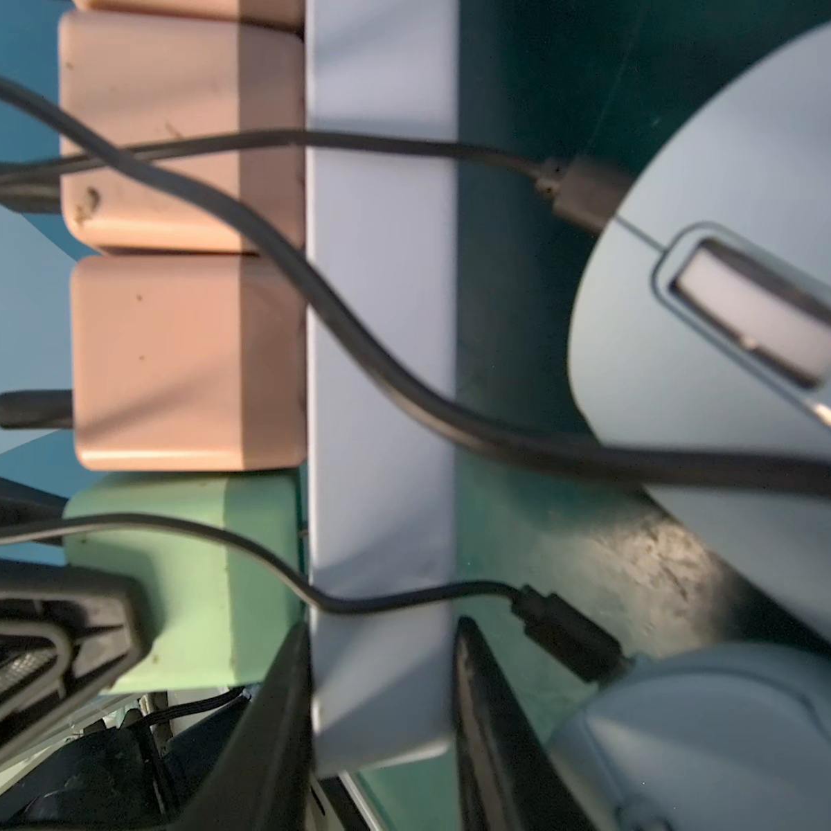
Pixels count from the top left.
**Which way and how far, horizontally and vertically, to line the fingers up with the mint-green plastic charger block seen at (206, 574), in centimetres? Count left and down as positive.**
[+3.3, -1.9]

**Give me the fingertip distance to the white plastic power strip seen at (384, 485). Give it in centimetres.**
3.8

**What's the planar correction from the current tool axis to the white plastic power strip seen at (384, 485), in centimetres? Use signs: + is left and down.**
[-0.2, -3.7]

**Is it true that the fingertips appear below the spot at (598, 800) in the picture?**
no

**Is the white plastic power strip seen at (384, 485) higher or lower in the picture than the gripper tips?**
higher

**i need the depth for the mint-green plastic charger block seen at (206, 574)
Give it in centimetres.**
9.1

